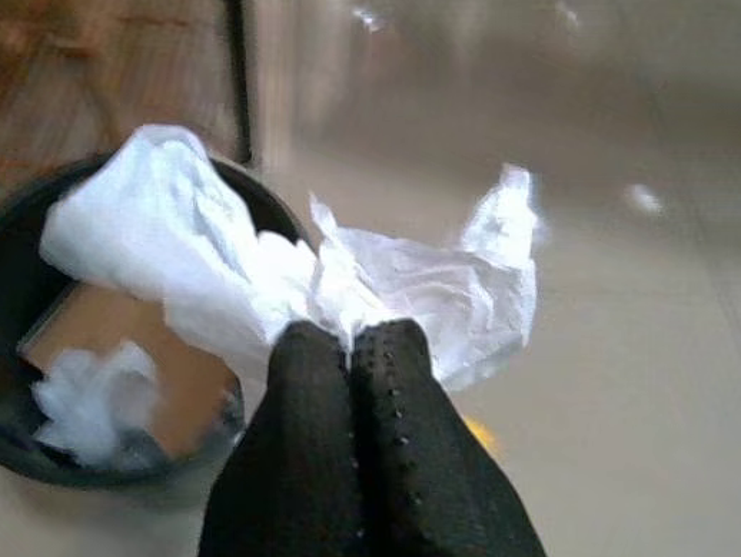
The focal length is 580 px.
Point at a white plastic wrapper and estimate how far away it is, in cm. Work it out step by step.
Position in the image: (155, 229)
Edge pixels: (43, 232), (535, 291)
Size in pixels = √((535 - 43)² + (291 - 232)²) = 496 px
Actual size ≈ 9.3 cm
Depth = focal length × actual size / size in pixels = 580 × 9.3 / 496 = 10.9 cm
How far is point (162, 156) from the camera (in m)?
0.11
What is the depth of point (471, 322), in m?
0.12
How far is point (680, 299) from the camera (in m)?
0.64
